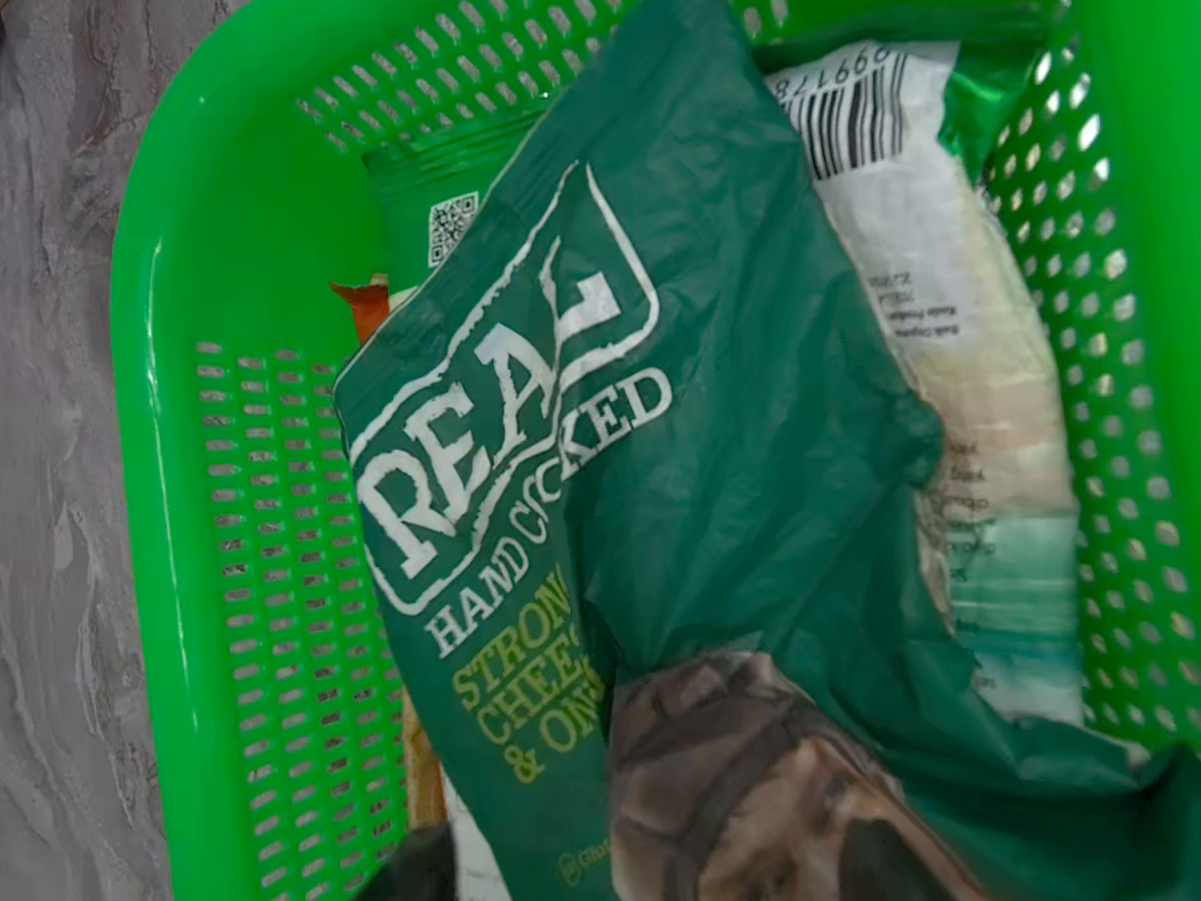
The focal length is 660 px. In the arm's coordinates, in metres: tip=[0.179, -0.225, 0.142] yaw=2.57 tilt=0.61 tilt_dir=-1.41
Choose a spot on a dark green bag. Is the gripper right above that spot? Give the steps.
Dark green bag: at (641, 438)
Where the gripper would land: (820, 628)
Gap right in the picture: about -0.022 m
Gap up in the picture: about 0.055 m
Picture right, in the arm's axes = (cos(yaw), sin(yaw)) = (cos(2.57), sin(2.57)) = (-0.841, 0.541)
Picture up, in the arm's axes = (-sin(yaw), cos(yaw)) = (-0.541, -0.841)
Move = gap right * picture right + gap up * picture up = -0.022 * (-0.841, 0.541) + 0.055 * (-0.541, -0.841) = (-0.011, -0.058) m
Goal = tip + move = (0.179, -0.225) + (-0.011, -0.058) = (0.168, -0.283) m
Distance to move = sqrt((-0.011)^2 + (-0.058)^2) = 0.059 m
Lined up (within 0.02 m)? 0.059 >= 0.02, so no
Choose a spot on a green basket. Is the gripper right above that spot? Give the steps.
Green basket: at (450, 14)
Where the gripper would land: (820, 628)
Gap right in the picture: about -0.076 m
Gap up in the picture: about 0.155 m
Picture right, in the arm's axes = (cos(yaw), sin(yaw)) = (cos(2.57), sin(2.57)) = (-0.841, 0.541)
Picture up, in the arm's axes = (-sin(yaw), cos(yaw)) = (-0.541, -0.841)
Move = gap right * picture right + gap up * picture up = -0.076 * (-0.841, 0.541) + 0.155 * (-0.541, -0.841) = (-0.020, -0.171) m
Goal = tip + move = (0.179, -0.225) + (-0.020, -0.171) = (0.159, -0.396) m
Distance to move = sqrt((-0.020)^2 + (-0.171)^2) = 0.172 m
Lined up (within 0.02 m)? 0.172 >= 0.02, so no
